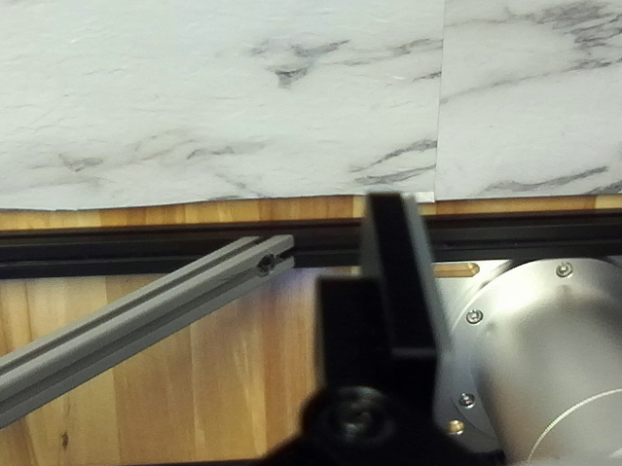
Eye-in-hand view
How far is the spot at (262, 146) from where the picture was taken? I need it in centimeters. 53.1 cm.
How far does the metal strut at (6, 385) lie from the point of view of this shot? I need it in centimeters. 41.2 cm.
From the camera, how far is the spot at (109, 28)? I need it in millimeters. 495 mm.
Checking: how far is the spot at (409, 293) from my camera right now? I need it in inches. 4.6 in.
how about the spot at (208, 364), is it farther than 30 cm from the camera Yep.
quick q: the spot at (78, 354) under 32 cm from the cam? Nope.
